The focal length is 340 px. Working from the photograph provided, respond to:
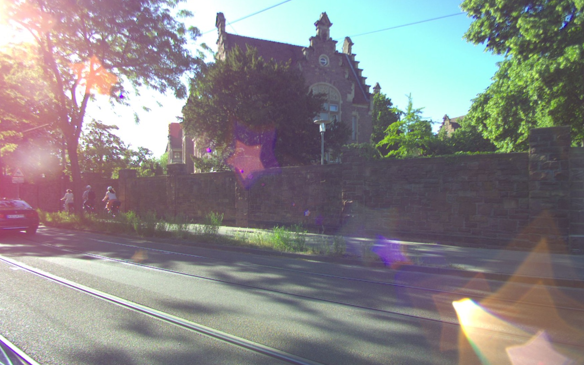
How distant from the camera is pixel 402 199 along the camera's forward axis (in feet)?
32.3

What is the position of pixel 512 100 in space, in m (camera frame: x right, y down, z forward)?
(9.38, -3.41, 15.04)

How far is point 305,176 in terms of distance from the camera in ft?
38.6

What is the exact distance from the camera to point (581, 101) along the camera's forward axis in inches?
607

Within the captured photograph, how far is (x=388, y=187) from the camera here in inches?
397

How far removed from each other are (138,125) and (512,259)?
741 inches

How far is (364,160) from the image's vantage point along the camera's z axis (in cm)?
1048

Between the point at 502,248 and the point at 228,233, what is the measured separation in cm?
805

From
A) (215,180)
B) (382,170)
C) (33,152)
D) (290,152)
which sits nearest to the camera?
(382,170)

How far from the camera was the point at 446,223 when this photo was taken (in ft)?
30.0

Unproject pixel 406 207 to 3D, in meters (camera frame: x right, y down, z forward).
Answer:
(3.24, 0.69, 9.76)

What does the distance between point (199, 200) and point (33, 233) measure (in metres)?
6.41

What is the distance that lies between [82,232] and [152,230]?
4777 mm

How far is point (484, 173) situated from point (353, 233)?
3.85 meters

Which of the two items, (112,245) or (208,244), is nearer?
(208,244)

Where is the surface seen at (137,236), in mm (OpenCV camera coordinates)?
(-5412, 1829, 11522)

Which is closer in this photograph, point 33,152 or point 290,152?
point 290,152

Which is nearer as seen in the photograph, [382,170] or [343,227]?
[382,170]

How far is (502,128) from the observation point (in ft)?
49.4

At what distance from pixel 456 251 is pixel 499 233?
1214 mm

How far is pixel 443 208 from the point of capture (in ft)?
30.2

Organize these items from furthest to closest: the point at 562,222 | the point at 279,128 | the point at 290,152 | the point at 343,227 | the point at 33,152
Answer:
1. the point at 33,152
2. the point at 290,152
3. the point at 279,128
4. the point at 343,227
5. the point at 562,222

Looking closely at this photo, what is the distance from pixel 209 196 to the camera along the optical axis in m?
14.6
